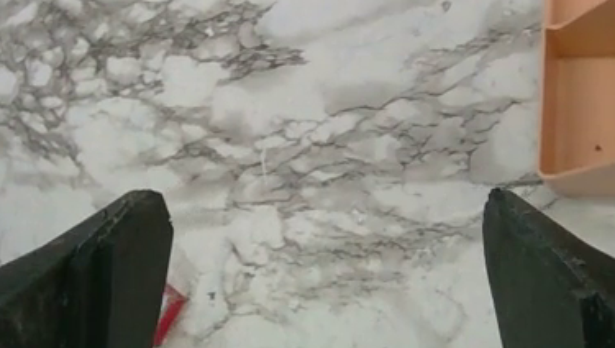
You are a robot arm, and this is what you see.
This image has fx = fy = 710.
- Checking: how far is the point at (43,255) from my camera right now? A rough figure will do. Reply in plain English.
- The camera is separated from the point at (43,255) by 11 centimetres.
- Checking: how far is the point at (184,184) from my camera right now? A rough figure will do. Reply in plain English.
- The camera is separated from the point at (184,184) by 51 centimetres.
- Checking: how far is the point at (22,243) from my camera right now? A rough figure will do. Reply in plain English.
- The camera is separated from the point at (22,243) by 58 centimetres.
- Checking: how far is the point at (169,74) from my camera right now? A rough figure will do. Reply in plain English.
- The camera is separated from the point at (169,74) by 54 centimetres.
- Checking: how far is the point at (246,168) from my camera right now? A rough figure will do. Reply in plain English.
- The camera is separated from the point at (246,168) by 49 centimetres.
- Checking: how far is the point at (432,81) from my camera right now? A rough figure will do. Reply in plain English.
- The camera is separated from the point at (432,81) by 44 centimetres.
